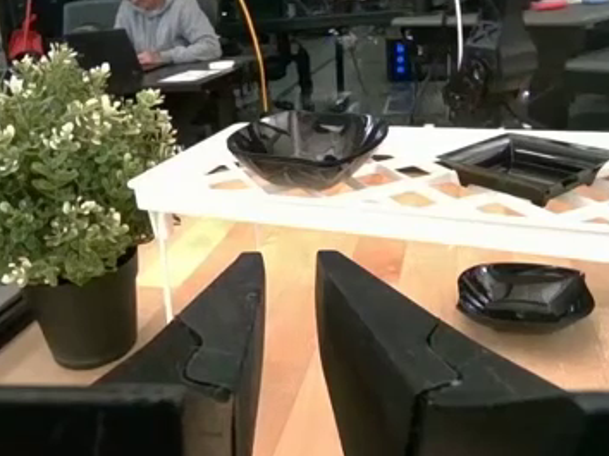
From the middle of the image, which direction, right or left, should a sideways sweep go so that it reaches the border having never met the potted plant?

right

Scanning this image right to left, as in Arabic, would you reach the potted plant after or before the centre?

after

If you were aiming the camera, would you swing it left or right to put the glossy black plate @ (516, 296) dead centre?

right

